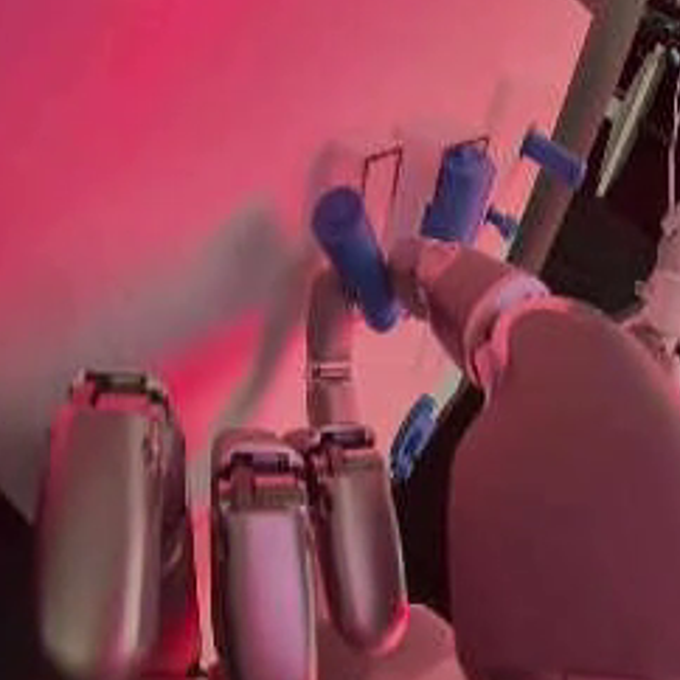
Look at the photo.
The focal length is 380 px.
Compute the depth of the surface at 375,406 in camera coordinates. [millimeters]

approximately 248 millimeters

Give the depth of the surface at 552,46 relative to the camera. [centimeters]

approximately 19 centimeters

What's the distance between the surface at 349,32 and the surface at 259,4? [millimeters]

approximately 30 millimeters

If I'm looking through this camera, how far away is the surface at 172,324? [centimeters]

approximately 10 centimeters

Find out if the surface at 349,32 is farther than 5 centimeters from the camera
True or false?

true

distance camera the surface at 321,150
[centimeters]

approximately 11 centimeters

